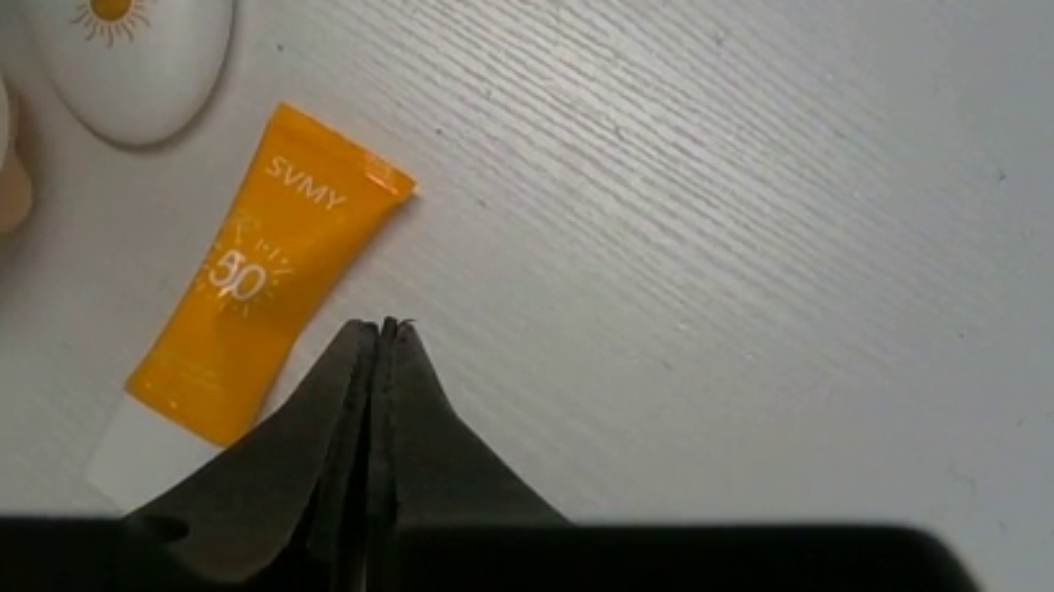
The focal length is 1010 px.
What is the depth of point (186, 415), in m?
0.262
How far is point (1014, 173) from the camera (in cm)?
26.6
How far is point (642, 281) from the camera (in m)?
0.275
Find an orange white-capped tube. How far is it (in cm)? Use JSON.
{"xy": [315, 194], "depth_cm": 27.0}
